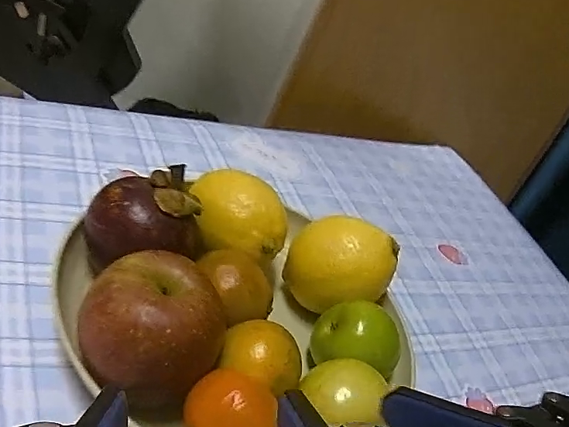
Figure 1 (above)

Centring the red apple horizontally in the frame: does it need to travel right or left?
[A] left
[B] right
[B]

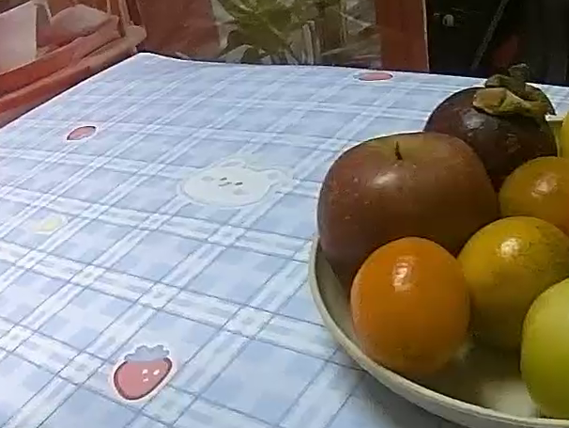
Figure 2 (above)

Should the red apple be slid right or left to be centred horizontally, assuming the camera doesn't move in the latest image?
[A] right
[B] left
[B]

